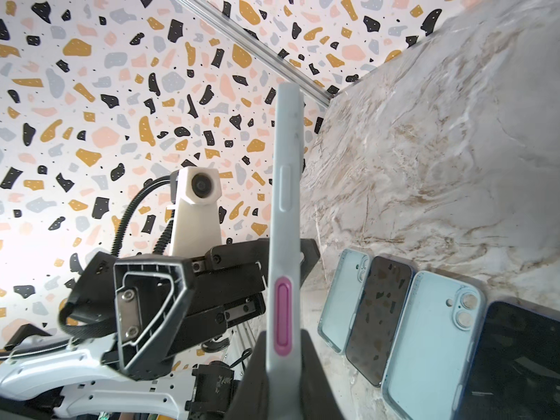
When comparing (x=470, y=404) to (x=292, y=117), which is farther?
(x=470, y=404)

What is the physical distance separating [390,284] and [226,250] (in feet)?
0.757

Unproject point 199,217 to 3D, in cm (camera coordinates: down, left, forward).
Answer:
(0.7, 7.4, 22.1)

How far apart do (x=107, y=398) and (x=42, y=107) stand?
0.652m

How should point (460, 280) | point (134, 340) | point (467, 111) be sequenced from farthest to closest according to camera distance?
point (467, 111)
point (460, 280)
point (134, 340)

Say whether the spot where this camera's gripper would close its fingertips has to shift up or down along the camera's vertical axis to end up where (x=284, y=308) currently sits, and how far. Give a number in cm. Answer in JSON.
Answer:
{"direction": "up", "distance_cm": 2.2}

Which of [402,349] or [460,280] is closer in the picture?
[460,280]

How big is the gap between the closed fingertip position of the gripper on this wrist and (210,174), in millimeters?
169

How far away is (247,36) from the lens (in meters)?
0.701

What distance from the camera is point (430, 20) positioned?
45.5cm

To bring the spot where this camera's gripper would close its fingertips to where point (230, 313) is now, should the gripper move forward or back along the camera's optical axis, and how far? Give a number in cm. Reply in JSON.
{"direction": "forward", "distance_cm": 11.5}

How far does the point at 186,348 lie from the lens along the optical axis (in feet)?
0.552

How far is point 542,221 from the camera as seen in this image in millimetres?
212

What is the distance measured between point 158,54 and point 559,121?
0.822 m

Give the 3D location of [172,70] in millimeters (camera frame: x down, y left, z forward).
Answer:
(-375, 308, 677)

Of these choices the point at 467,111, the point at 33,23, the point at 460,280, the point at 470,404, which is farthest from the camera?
the point at 33,23

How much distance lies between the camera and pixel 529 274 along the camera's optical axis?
207mm

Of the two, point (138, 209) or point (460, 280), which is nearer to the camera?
point (460, 280)

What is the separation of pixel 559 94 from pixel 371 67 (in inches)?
18.19

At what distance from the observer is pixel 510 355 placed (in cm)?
19.4

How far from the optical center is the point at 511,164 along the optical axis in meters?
0.250

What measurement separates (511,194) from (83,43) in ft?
3.015

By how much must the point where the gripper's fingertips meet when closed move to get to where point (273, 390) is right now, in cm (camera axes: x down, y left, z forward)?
(-0.2, 0.2, -2.8)

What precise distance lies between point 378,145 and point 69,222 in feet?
2.568

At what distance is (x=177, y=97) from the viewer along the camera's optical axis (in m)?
0.689

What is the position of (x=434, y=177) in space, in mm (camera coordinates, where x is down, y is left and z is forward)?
(-42, -217, 327)

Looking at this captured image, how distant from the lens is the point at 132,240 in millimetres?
681
